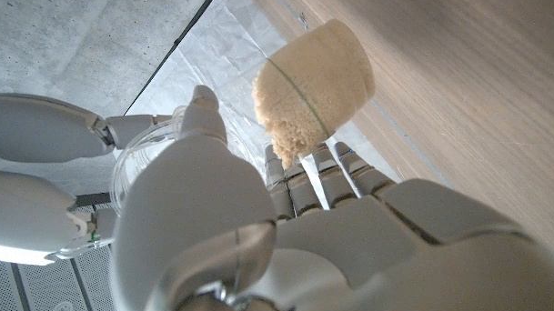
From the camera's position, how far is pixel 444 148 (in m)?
0.250

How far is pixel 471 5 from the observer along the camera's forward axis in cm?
11.8

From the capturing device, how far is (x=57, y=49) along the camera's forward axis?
727 mm

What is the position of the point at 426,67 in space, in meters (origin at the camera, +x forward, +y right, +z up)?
(0.185, 0.135, 0.073)

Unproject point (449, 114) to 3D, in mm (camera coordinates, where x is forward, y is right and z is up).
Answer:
(199, 168, 37)

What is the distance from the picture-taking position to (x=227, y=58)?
0.773m

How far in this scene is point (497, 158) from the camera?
0.182 meters

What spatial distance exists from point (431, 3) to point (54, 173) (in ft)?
5.415

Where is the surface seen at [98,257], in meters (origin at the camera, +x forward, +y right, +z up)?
(1.204, -1.074, -0.568)

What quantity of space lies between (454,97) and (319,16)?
0.738ft

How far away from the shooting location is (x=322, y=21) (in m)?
0.316

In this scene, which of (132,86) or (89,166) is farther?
(89,166)

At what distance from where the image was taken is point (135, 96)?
1.036 metres

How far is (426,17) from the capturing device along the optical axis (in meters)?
0.151

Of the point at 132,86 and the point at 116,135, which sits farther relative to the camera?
the point at 132,86

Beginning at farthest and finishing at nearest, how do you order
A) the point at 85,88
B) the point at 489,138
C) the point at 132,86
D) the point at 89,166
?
1. the point at 89,166
2. the point at 132,86
3. the point at 85,88
4. the point at 489,138

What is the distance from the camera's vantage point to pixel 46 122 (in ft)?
0.402

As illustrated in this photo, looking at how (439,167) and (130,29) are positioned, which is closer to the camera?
(439,167)

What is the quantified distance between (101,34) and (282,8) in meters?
0.743

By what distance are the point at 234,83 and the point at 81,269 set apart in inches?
51.18

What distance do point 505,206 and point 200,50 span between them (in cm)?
92.6

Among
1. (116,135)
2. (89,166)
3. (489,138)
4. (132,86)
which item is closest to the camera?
(116,135)

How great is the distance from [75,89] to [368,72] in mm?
1183
